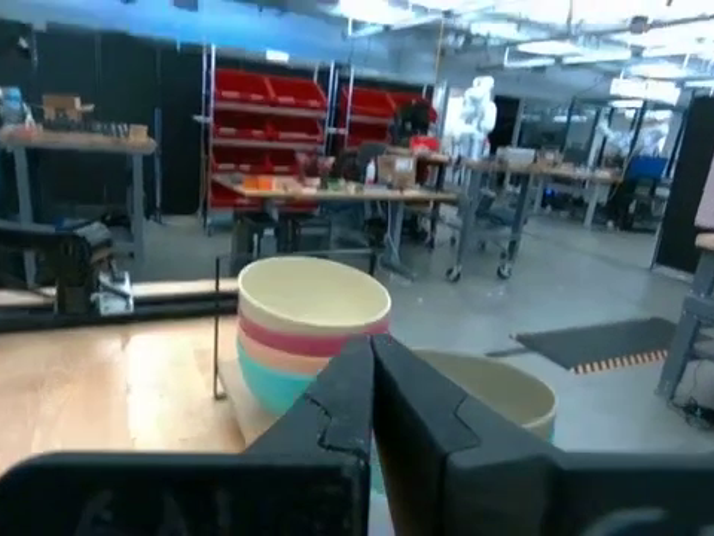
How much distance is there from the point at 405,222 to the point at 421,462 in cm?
464.7

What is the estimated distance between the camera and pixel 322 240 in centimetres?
317.2

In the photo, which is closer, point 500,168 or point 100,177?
point 100,177

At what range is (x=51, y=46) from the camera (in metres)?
3.519

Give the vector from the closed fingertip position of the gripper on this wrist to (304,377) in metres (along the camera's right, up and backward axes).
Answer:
(-0.047, -0.074, -0.299)

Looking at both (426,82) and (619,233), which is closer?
(426,82)

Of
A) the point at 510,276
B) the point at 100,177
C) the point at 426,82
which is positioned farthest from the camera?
the point at 426,82

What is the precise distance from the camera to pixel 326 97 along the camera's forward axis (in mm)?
4504

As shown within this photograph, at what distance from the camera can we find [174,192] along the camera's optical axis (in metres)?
4.440

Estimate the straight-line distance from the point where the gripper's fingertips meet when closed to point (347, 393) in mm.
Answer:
35

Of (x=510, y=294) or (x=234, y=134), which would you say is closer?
(x=510, y=294)

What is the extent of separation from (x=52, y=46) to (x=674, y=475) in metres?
4.555

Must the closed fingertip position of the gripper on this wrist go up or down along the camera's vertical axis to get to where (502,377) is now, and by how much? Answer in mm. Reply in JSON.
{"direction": "down", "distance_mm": 58}

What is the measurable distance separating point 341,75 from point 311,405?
4911 mm

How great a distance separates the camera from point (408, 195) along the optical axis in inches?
136.34

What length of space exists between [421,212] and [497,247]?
880 mm

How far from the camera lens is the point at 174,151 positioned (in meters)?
4.307

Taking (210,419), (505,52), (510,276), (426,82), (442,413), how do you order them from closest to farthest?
1. (442,413)
2. (210,419)
3. (510,276)
4. (426,82)
5. (505,52)

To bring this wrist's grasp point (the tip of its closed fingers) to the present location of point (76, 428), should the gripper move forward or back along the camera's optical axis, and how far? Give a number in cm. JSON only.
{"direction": "forward", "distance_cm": 37.1}

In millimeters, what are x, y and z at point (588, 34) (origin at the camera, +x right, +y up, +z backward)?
(2503, 2533, -5439)

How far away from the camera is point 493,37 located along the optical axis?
5.510 metres

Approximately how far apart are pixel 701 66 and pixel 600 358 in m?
4.389

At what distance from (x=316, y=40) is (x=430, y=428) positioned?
17.405 ft

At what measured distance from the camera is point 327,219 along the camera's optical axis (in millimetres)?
3279

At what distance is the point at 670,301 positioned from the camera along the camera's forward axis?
3917mm

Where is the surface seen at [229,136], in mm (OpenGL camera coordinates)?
(-1121, 1157, -4164)

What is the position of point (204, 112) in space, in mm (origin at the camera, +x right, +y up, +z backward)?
(-1351, 1375, -4168)
